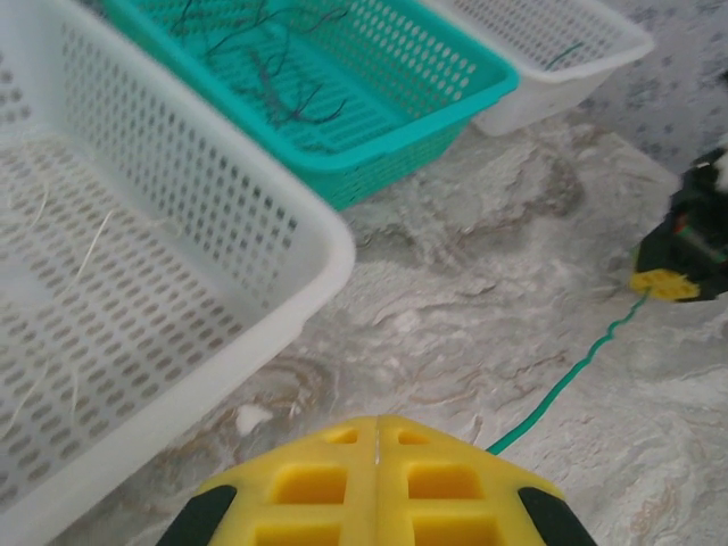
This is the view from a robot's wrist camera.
**What's the range from the camera to the spot at (419, 84)? Measure in cm.**
The depth is 46.4 cm.

**Has the spot at (222, 225) got more than 10 cm of space between it and the camera? Write 1 for yes and 0 for no.**
1

**What depth would a depth sensor at the camera report for the spot at (457, 81)? Measure in cm.**
Maybe 43.6 cm.

